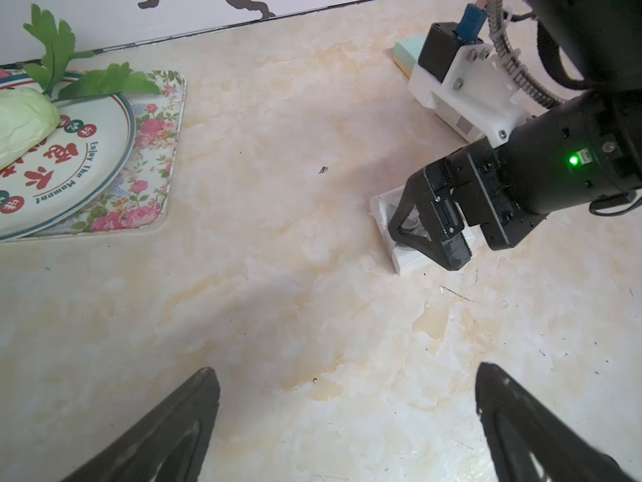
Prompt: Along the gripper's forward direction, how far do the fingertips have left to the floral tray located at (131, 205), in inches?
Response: 7.5 in

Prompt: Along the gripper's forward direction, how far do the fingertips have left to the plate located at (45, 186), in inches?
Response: 7.4 in

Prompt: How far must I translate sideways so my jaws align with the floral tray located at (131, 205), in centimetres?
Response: 21.5 cm to the left

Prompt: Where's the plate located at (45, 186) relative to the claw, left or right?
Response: left

